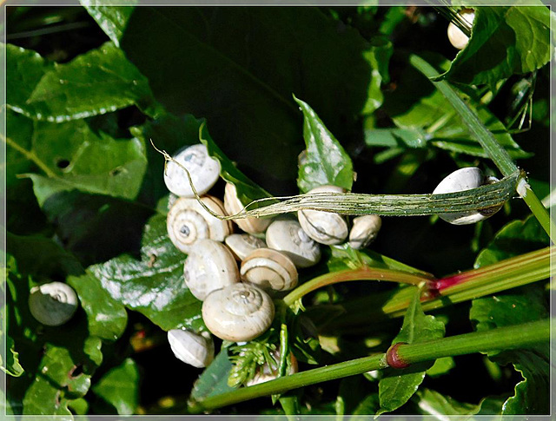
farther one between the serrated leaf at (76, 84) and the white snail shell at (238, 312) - the serrated leaf
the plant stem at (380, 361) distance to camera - 216 millimetres
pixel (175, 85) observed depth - 266 millimetres
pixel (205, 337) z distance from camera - 248 millimetres
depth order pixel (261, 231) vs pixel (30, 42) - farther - pixel (30, 42)
